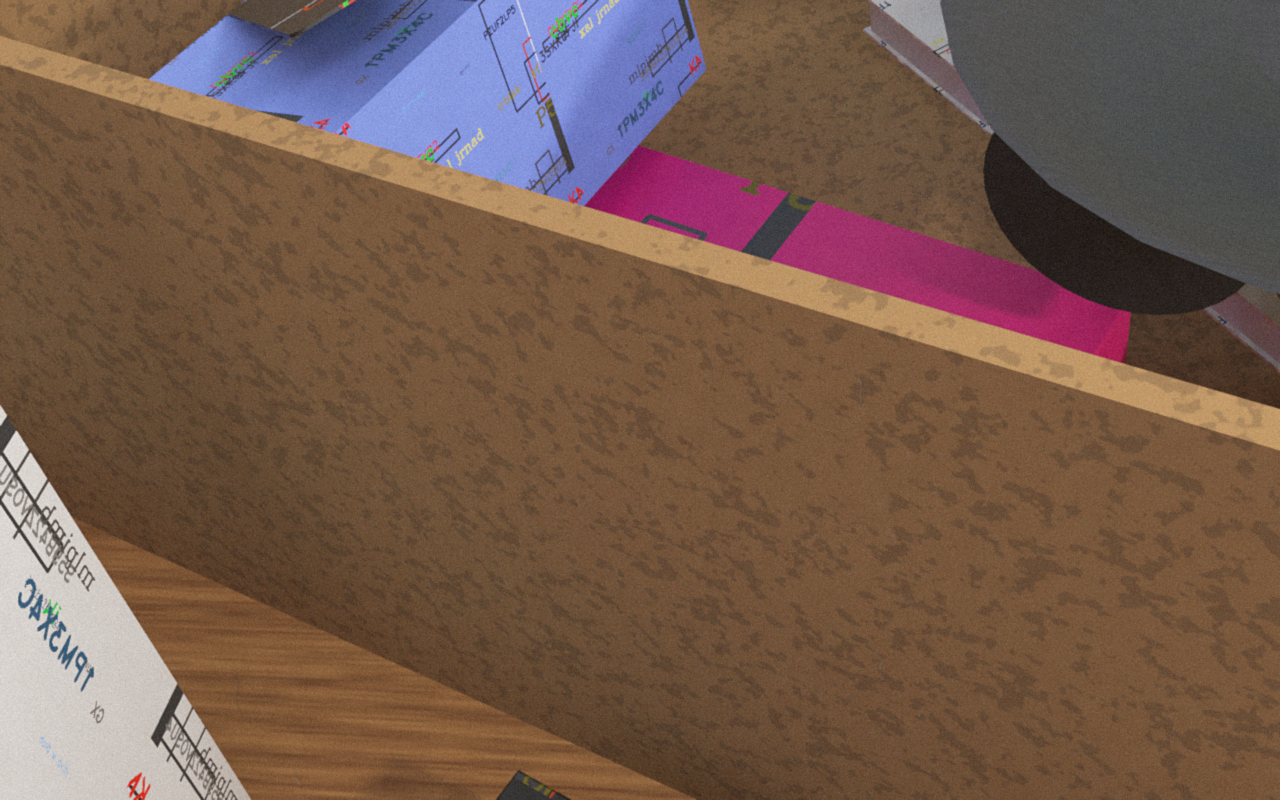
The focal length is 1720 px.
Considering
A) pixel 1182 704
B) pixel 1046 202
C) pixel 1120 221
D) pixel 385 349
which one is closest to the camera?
pixel 1182 704

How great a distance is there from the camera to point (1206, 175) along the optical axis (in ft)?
0.950

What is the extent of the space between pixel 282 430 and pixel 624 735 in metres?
0.099

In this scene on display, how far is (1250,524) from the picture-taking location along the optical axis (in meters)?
0.219

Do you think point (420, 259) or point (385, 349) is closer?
point (420, 259)

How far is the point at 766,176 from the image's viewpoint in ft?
1.657

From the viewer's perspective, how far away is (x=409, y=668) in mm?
410

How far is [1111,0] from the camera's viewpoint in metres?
0.339

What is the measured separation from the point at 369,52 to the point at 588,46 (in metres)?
0.064

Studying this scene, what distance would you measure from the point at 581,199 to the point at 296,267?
14.2cm

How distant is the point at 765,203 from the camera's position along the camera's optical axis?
442 mm

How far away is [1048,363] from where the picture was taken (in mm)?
221

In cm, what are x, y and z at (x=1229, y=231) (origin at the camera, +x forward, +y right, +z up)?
(27.1, 9.3, 2.7)

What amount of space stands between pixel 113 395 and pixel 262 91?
0.075m

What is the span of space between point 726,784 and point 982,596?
0.386ft

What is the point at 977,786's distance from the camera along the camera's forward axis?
1.006 ft

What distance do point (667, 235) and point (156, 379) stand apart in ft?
0.523

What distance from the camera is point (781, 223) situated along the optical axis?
0.436 meters

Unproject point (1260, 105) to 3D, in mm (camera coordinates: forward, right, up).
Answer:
(311, 112, 53)

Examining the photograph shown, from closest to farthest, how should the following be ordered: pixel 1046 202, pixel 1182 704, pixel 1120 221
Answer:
pixel 1182 704, pixel 1120 221, pixel 1046 202

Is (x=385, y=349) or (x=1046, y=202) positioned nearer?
(x=385, y=349)

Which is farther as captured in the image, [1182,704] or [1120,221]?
[1120,221]

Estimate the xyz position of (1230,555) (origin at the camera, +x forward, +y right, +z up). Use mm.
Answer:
(226, 77, -20)
